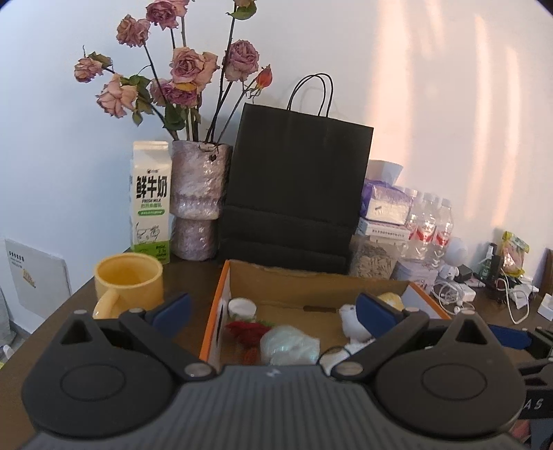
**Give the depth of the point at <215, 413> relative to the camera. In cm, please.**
4.3 cm or so.

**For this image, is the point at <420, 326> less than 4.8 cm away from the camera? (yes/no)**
no

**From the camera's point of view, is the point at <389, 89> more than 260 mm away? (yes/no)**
yes

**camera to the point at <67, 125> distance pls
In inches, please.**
Depth: 20.6 in.

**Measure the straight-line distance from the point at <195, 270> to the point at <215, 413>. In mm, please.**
Looks like 468 mm.

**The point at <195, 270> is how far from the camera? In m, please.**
0.487 m, roughly.

